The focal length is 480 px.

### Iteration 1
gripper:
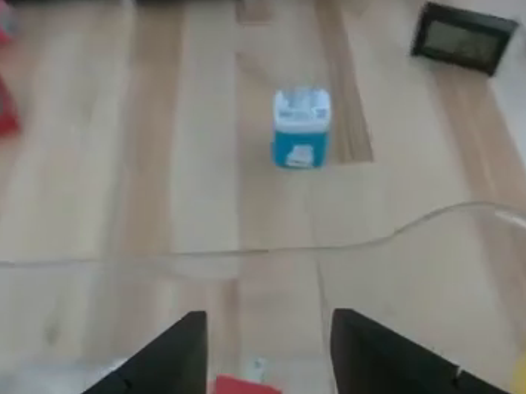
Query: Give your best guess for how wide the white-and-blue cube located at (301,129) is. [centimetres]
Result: 3.3 centimetres
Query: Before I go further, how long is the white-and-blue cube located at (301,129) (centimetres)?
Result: 4.9 centimetres

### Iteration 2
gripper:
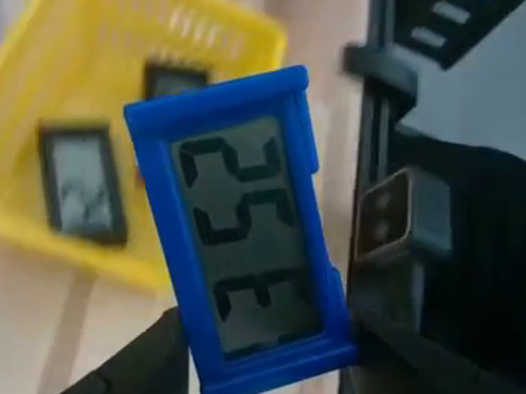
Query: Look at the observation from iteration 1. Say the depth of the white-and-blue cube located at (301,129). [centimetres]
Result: 28.7 centimetres
